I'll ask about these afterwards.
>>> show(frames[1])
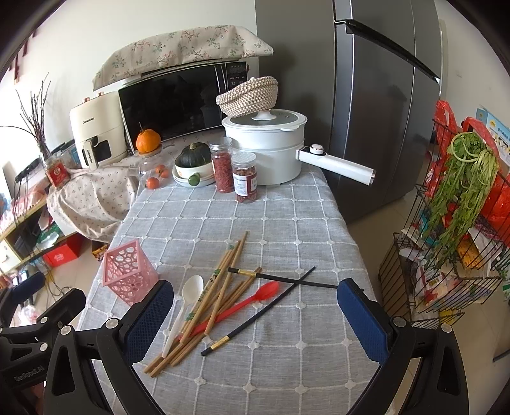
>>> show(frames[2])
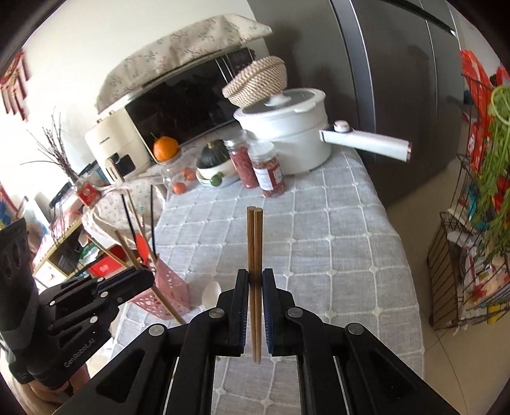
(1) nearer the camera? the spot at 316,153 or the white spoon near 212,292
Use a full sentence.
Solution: Between the white spoon near 212,292 and the spot at 316,153, the nearer to the camera turns out to be the white spoon near 212,292.
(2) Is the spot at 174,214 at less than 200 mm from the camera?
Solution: No
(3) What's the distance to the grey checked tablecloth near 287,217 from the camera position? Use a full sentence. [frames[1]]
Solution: Looking through the camera, the grey checked tablecloth near 287,217 is about 455 mm away.
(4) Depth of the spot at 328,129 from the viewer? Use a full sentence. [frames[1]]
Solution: The camera is separated from the spot at 328,129 by 558 mm.
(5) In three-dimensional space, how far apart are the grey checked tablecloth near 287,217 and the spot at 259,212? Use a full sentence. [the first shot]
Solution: The distance separating the grey checked tablecloth near 287,217 and the spot at 259,212 is roughly 69 mm.
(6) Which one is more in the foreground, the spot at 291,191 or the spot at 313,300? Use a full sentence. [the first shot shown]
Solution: From the camera's viewpoint, the closer of the spot at 291,191 and the spot at 313,300 is the spot at 313,300.
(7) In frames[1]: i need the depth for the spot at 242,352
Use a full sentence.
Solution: As far as I can tell, the spot at 242,352 is 247 mm from the camera.
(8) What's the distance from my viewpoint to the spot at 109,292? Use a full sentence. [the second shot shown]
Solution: Seen from the camera, the spot at 109,292 lies at a depth of 117 mm.
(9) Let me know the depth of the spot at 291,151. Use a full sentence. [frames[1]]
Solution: Looking through the camera, the spot at 291,151 is about 475 mm away.
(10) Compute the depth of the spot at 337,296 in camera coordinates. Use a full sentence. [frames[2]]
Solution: As far as I can tell, the spot at 337,296 is 264 mm from the camera.
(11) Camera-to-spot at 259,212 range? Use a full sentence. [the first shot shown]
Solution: Relative to the camera, the spot at 259,212 sits at a depth of 474 mm.
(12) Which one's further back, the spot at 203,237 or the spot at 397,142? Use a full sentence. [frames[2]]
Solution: Of the spot at 203,237 and the spot at 397,142, the one with the larger depth is the spot at 203,237.
